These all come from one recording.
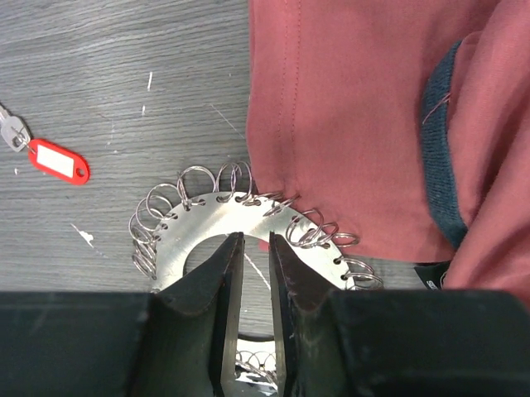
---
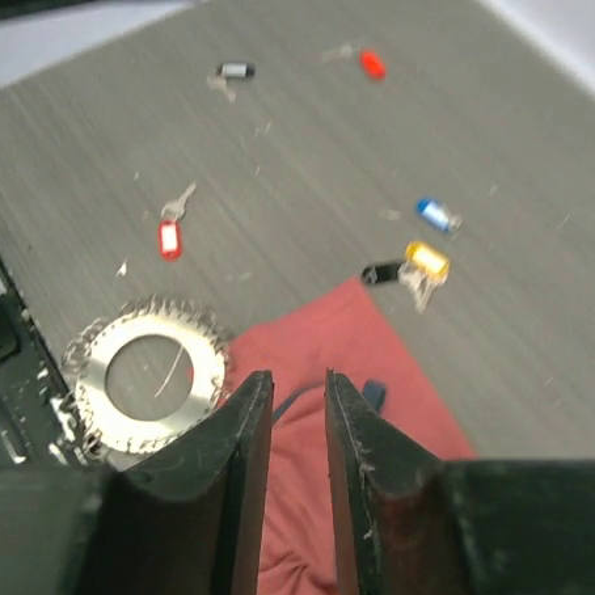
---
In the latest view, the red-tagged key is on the left.
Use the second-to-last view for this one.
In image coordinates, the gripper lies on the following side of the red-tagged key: right.
